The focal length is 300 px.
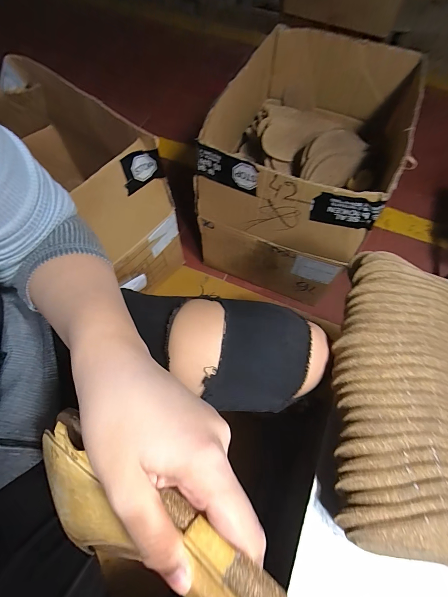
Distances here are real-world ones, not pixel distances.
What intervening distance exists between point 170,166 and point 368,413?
1114mm

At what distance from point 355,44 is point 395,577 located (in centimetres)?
97.9

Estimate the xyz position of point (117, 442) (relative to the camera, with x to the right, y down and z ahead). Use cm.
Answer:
(-5.3, 7.1, 14.6)

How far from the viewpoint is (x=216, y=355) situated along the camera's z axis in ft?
1.01

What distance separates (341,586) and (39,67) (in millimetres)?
1001

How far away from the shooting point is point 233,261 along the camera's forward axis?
0.82 m

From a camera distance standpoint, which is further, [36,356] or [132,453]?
[36,356]

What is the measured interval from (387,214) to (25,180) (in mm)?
1072

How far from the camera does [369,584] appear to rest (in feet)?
0.85

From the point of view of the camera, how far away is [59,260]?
0.25 meters

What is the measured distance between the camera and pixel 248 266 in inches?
32.03

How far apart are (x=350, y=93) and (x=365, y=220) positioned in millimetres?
547

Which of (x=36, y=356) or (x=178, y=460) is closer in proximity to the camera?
(x=178, y=460)

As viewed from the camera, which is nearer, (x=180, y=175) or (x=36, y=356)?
(x=36, y=356)

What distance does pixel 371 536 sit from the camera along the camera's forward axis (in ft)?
0.76

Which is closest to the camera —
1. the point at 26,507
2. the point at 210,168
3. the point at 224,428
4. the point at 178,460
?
the point at 178,460

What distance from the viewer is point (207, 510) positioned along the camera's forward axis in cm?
14.1

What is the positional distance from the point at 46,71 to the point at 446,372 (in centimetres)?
90.7

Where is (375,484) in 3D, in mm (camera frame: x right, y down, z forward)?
(124, 152, 242)

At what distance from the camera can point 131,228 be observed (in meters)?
0.64

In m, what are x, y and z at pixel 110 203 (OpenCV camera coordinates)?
(-0.223, -0.186, 0.582)

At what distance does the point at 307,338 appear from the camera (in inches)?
12.14

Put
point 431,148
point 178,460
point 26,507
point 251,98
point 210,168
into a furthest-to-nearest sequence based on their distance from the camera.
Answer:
point 431,148, point 251,98, point 210,168, point 26,507, point 178,460
